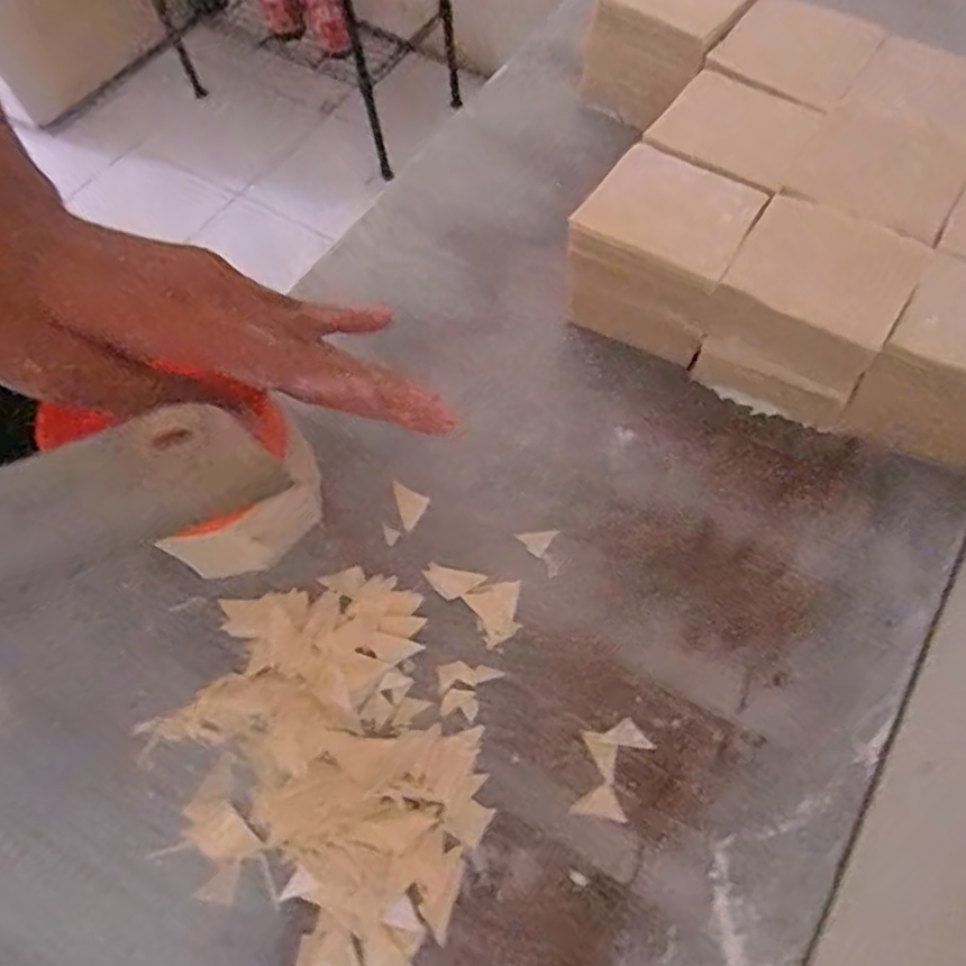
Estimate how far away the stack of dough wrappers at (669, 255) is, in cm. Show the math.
Opposite edges: (689, 164), (609, 337)
Physical size ≈ 10.6 cm
Size in pixels = √((689 − 609)² + (337 − 164)²) = 191 px
Focal length ≈ 720 px
Depth = focal length × physical size ÷ size in pixels = 720 × 10.6 ÷ 191 = 40.0 cm
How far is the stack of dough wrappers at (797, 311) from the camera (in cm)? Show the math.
Opposite edges: (852, 217), (755, 405)
Physical size ≈ 11.0 cm
Size in pixels = √((852 − 755)² + (405 − 217)²) = 212 px
Depth = focal length × physical size ÷ size in pixels = 720 × 11.0 ÷ 212 = 37.4 cm
